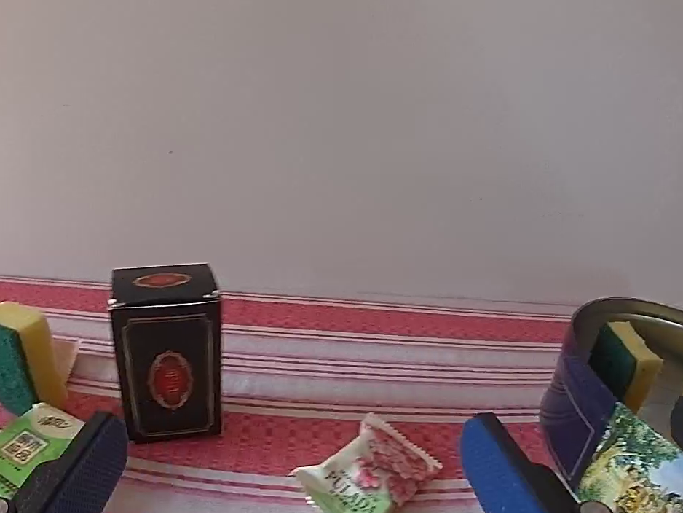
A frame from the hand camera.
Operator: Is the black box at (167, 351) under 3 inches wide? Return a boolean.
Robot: true
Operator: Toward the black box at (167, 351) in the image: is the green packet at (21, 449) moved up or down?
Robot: up
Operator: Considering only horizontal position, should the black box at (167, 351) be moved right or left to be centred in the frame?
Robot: right
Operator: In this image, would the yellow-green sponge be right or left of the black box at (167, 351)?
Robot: left
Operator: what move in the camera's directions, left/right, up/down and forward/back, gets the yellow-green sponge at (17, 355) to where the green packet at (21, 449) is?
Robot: 0.6 inches right, 1.7 inches down and 1.0 inches back
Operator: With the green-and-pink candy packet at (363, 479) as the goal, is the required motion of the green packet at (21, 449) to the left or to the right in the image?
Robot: right
